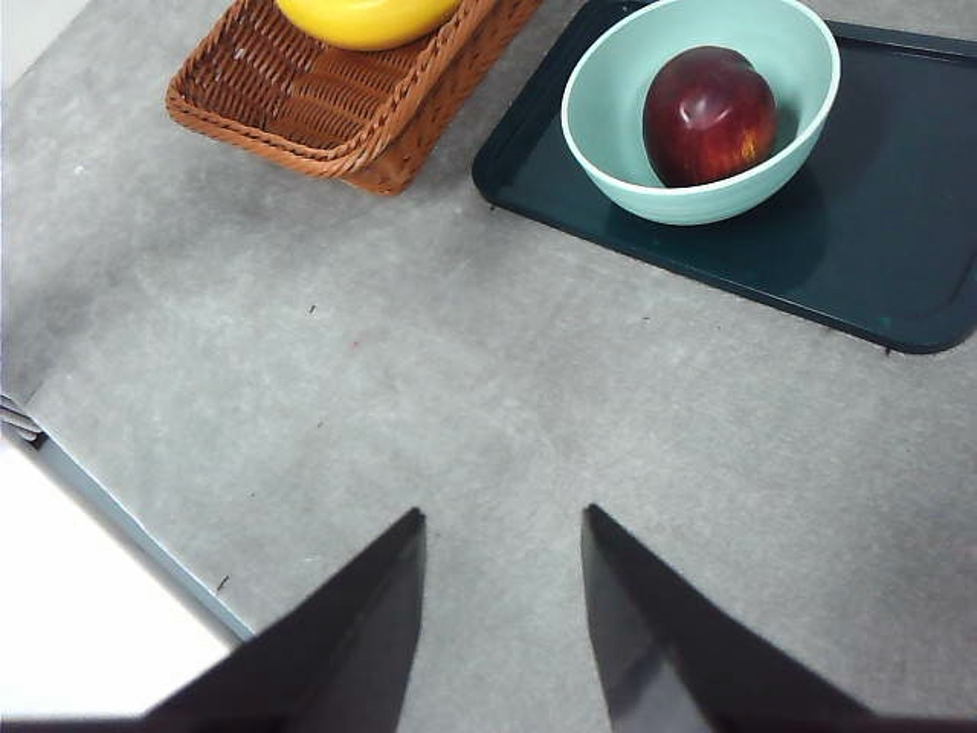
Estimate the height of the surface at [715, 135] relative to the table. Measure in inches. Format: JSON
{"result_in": 2.1}
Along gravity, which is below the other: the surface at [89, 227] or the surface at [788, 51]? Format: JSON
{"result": "surface at [89, 227]"}
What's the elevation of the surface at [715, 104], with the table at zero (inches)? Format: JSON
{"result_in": 2.4}
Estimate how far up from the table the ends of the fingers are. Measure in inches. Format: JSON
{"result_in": 7.1}
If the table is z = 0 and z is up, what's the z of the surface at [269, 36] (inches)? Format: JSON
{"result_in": 1.5}
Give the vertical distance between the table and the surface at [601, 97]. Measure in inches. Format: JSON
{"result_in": 1.7}
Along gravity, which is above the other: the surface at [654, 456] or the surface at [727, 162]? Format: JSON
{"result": "surface at [727, 162]"}
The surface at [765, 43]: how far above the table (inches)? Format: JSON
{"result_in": 1.6}
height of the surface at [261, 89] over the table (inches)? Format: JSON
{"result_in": 0.9}
